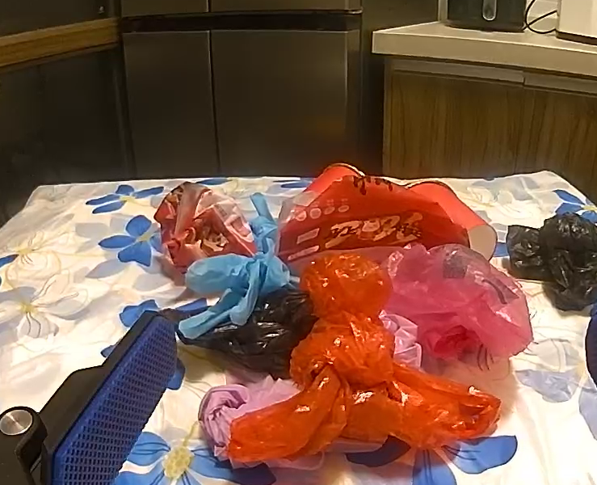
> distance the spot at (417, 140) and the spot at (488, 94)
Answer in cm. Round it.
It's about 20 cm.
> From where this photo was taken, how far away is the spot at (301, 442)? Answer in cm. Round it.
It's about 23 cm away.
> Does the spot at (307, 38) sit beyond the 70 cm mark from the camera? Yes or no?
Yes.
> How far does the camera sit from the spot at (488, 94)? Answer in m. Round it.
It's roughly 0.96 m from the lens.
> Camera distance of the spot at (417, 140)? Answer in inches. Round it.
The spot at (417, 140) sits about 43 in away.
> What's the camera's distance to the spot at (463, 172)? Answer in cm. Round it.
About 107 cm.
